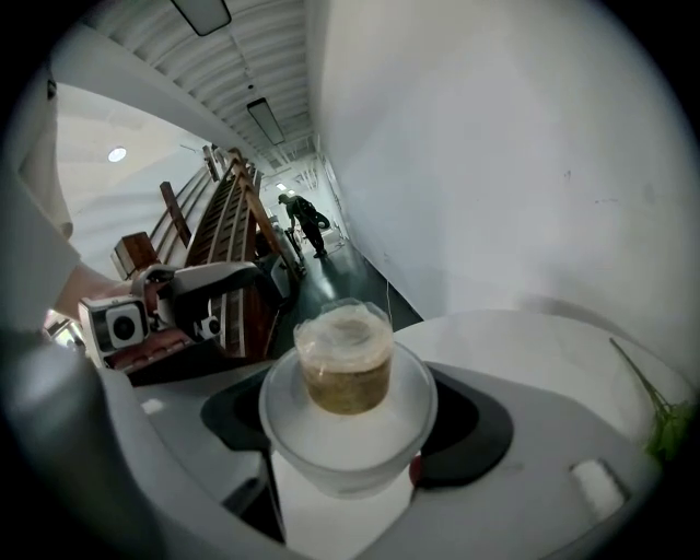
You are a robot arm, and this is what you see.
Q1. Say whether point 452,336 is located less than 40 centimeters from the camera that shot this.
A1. yes

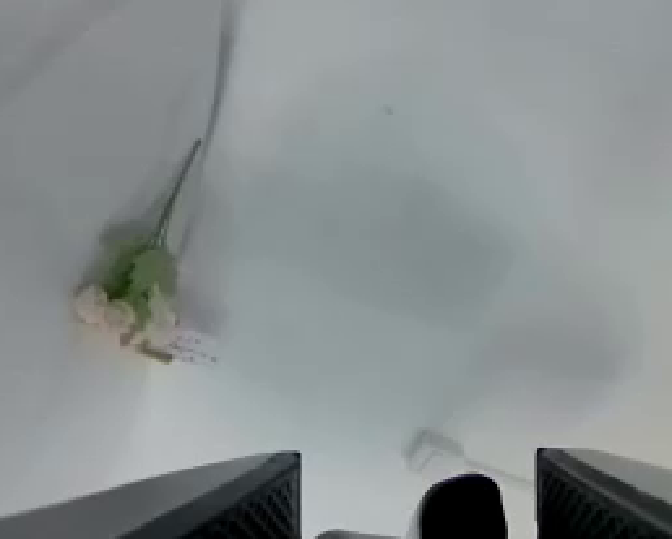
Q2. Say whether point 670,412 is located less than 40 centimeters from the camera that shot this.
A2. no

